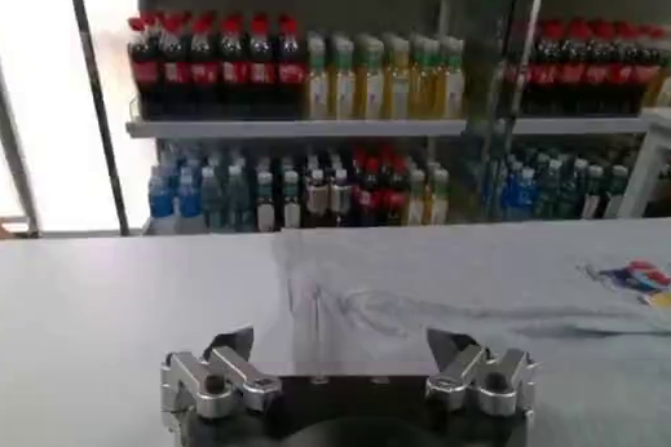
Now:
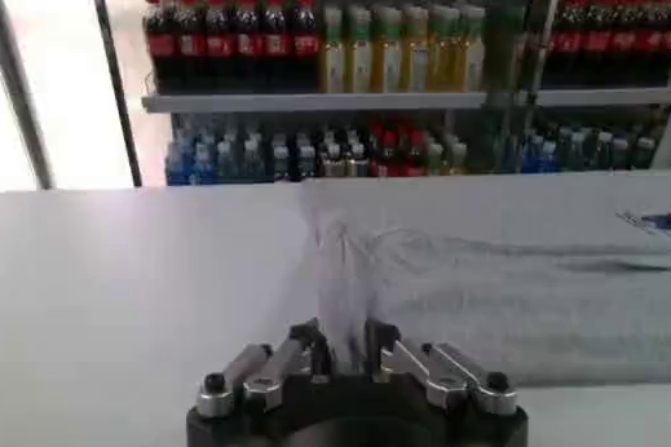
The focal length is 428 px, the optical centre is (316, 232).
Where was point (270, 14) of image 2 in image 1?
[255, 43]
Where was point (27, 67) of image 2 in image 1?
[11, 86]
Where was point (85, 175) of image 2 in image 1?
[69, 192]
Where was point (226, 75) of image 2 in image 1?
[211, 102]
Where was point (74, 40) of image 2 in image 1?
[59, 59]
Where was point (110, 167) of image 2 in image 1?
[94, 185]
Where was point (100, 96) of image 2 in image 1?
[85, 114]
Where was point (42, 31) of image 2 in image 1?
[26, 50]
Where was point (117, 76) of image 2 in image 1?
[100, 103]
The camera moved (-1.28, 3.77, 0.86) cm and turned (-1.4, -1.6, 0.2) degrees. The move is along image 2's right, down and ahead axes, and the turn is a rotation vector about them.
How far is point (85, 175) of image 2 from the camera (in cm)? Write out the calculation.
Same point in image 1: (69, 192)
Lens distortion: small
Without the rotation = (69, 192) rotated by (1.4, 1.6, -0.2) degrees = (84, 183)
Shift in y = 183 - 175 = 8 px, too small to triangulate
Depth ~ 185.9 cm
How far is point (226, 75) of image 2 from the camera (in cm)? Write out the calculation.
Same point in image 1: (211, 102)
Lens distortion: small
Without the rotation = (211, 102) rotated by (1.4, 1.6, -0.2) degrees = (222, 92)
Shift in y = 92 - 75 = 17 px
Pixels from centre = 92 - 232 = -140 px
Depth = (focal length * move down - pixels from centre * move ahead) / shift = (428 * 3.77 - (-140) * 0.86) / 17 = (1613.56 - (-120.4)) / 17 = 1733.96 / 17 = 102.0 cm
